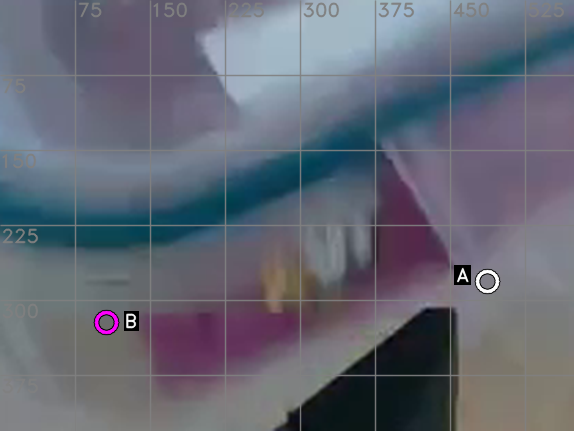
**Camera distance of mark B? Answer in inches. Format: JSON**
{"estimate_in": 6.7}

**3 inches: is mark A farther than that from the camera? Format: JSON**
{"estimate": true}

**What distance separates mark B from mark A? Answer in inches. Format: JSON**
{"estimate_in": 2.7}

